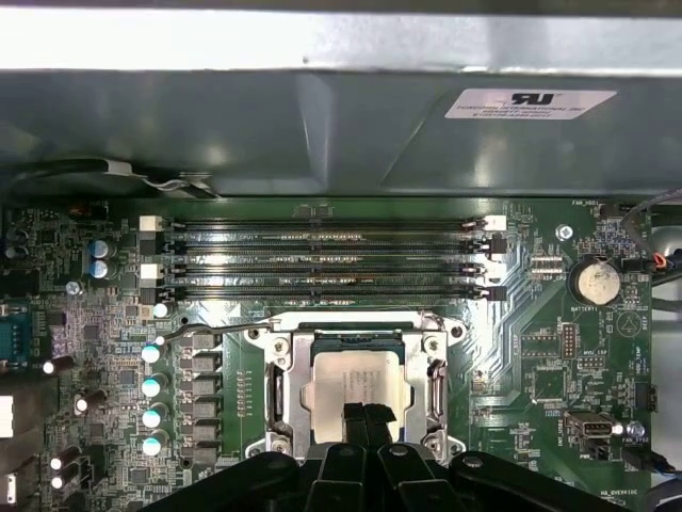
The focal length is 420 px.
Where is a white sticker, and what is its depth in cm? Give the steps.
Position in the image: (476, 104)
Edges: (454, 103), (595, 105)
Apparent span = √((595 - 454)² + (105 - 103)²) = 141 px
True span ≈ 3.0 cm
Depth = focal length · true span / apparent span = 420 · 3.0 / 141 = 8.9 cm
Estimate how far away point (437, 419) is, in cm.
19.3
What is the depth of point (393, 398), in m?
0.189
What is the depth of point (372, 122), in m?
0.100
